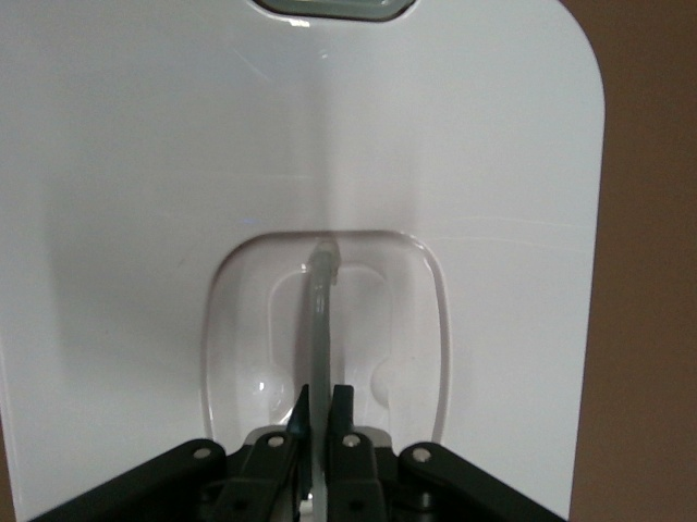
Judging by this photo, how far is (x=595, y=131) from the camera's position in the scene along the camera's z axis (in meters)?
0.168

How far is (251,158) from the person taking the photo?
15.2 cm

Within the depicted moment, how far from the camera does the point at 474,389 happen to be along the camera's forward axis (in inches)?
7.32

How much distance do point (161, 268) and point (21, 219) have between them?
0.174 feet

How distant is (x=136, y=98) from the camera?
0.475 feet

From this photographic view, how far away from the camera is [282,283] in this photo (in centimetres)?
16.5

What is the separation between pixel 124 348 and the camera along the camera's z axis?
0.522 ft

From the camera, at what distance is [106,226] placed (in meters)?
0.150

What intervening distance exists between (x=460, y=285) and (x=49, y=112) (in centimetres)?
16.9

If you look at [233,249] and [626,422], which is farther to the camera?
[626,422]

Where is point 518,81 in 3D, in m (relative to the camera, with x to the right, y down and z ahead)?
(0.064, -0.070, 0.160)

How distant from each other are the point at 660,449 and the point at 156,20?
0.491 meters

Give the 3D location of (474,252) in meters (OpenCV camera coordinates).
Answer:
(0.050, -0.005, 0.174)

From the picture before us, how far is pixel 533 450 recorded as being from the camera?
19.6 centimetres

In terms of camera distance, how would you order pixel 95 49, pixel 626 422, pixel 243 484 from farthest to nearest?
1. pixel 626 422
2. pixel 95 49
3. pixel 243 484

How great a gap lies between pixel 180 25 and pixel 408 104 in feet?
0.275

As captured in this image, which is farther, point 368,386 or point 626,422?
point 626,422
